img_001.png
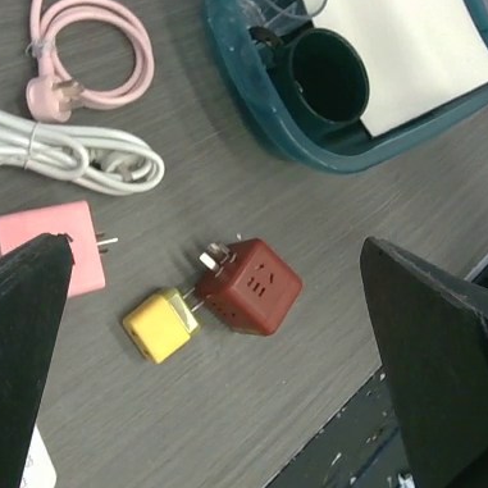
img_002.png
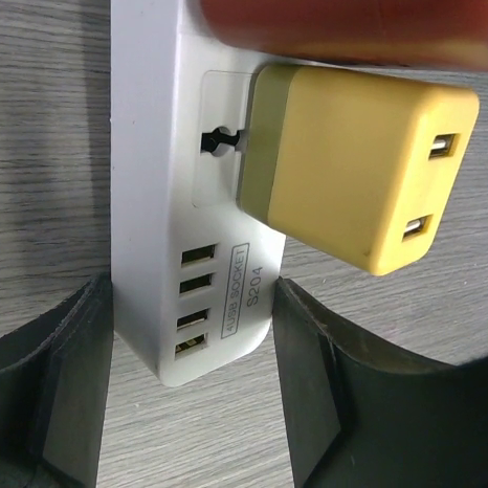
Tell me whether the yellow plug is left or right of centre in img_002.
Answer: Right.
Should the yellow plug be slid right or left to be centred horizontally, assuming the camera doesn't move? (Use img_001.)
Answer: Right.
